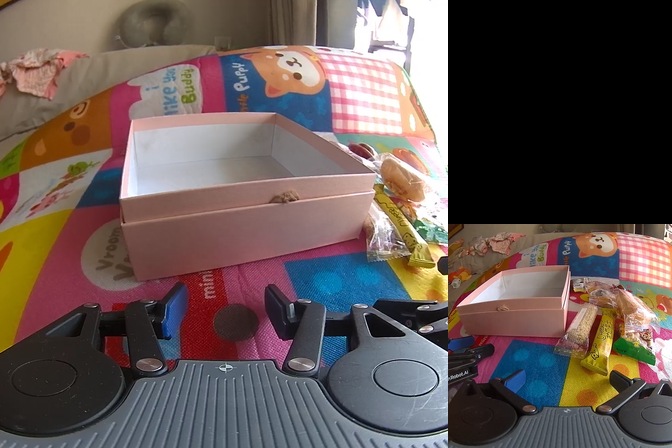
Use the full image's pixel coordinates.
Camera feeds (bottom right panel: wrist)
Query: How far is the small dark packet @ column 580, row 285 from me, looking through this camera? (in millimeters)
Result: 316 millimeters
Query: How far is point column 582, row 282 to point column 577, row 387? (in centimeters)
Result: 27.1 centimeters
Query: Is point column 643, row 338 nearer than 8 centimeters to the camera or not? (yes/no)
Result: no
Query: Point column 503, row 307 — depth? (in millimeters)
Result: 167 millimeters
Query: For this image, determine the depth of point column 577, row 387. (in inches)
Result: 5.5 inches
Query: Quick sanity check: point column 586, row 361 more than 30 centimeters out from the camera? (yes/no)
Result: no
